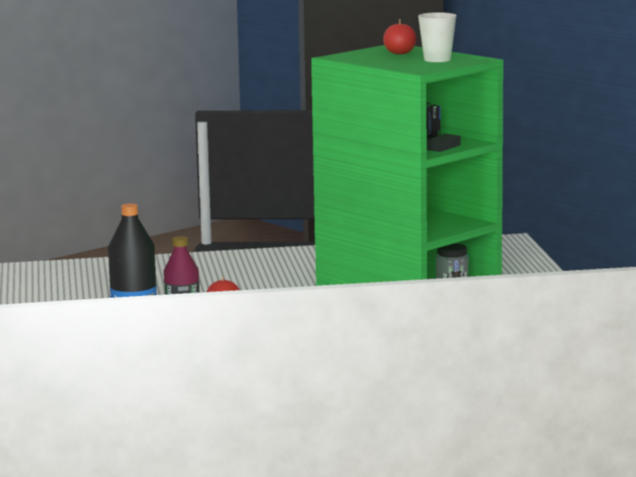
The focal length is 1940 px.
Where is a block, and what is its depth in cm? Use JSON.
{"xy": [443, 142], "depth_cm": 383.3}
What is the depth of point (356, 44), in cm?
660.2
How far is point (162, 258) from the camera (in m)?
4.41
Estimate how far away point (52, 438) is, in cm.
324.5
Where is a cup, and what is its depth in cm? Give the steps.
Position in the image: (437, 36)
Edges: (421, 37), (452, 37)
Apparent span = 452 - 421 = 31 px
Physical span: about 6.1 cm
Depth = focal length * physical span / apparent span = 1940 * 6.1 / 31 = 381.7 cm
